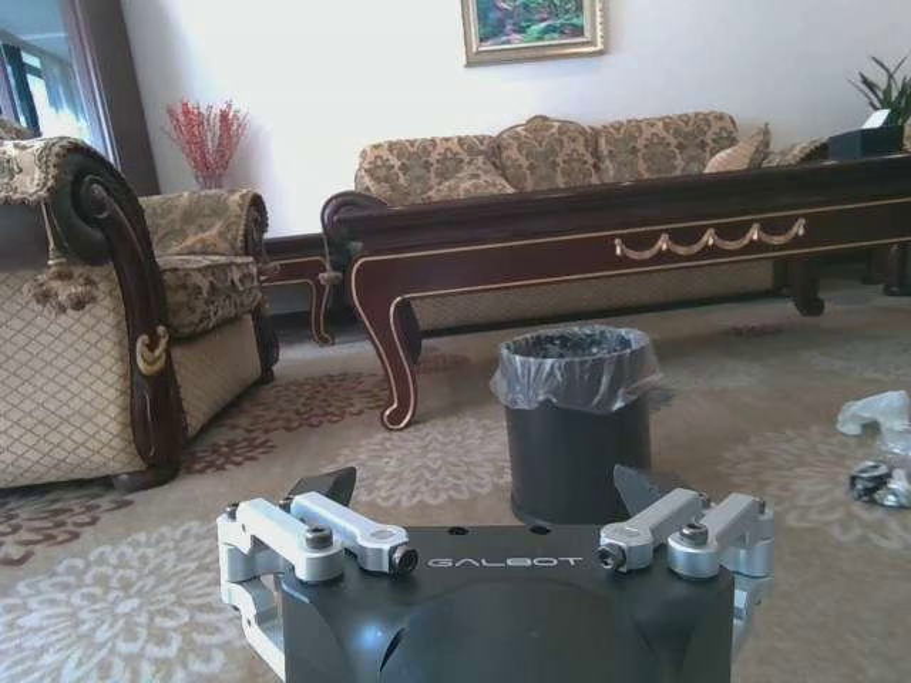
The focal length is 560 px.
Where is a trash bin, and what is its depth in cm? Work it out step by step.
Position in the image: (571, 384)
Edge pixels: (508, 426), (647, 423)
Apparent size = sqrt((647 - 508)**2 + (426 - 423)**2) = 139 px
True size ~ 19.7 cm
Depth = focal length * true size / apparent size = 560 * 19.7 / 139 = 79.4 cm
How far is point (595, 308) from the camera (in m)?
2.470
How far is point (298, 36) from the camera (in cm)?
302.0
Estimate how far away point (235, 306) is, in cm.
150.9
